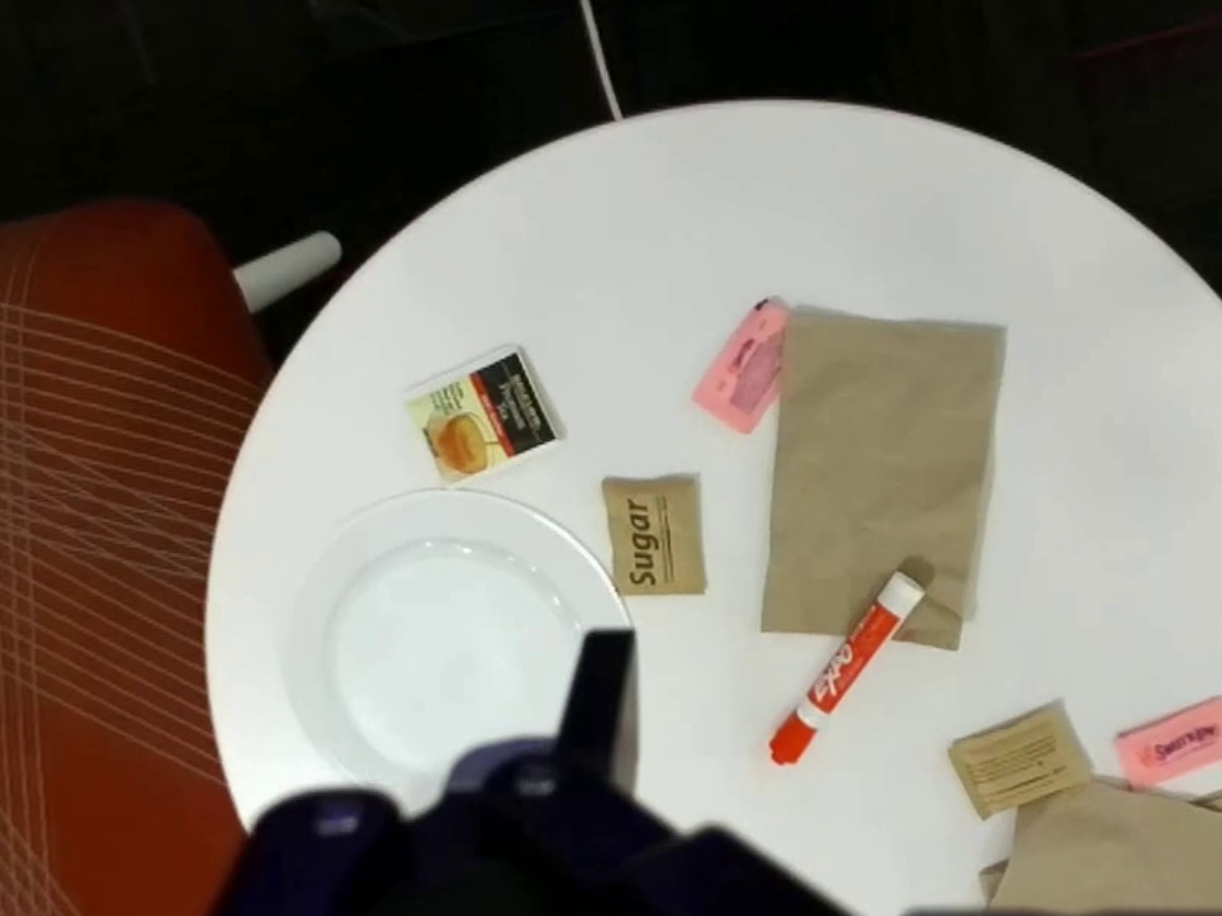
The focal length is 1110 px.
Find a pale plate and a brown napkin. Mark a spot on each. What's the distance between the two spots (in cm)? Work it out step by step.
Pale plate: at (457, 592), depth ≈ 57.1 cm
Brown napkin: at (886, 419), depth ≈ 54.8 cm
Offset in the image plane ≈ 23.5 cm
Depth offset = 57.1 - 54.8 = 2.3 cm
Straight-line distance = sqrt(offset in the image plane^2 + depth offset^2) = sqrt(23.5^2 + 2.3^2) = 23.6 cm
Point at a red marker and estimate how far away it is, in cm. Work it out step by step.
Pixel: (900, 597)
Opposite edges: (776, 762), (912, 580)
Span in pixels = sqrt((912 - 776)^2 + (762 - 580)^2) = 227 px
Real span ≈ 12.2 cm
Depth = focal length * real span / span in pixels = 1110 * 12.2 / 227 = 59.7 cm
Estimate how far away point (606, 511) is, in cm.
56.2
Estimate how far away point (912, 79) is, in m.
1.188
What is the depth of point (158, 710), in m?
0.857
